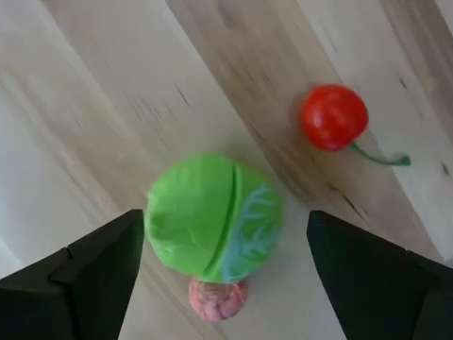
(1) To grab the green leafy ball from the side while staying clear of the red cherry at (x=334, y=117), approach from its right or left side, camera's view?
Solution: left
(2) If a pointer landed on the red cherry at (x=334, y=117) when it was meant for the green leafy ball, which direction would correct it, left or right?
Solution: left
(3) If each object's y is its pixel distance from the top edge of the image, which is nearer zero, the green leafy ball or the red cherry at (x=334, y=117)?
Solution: the red cherry
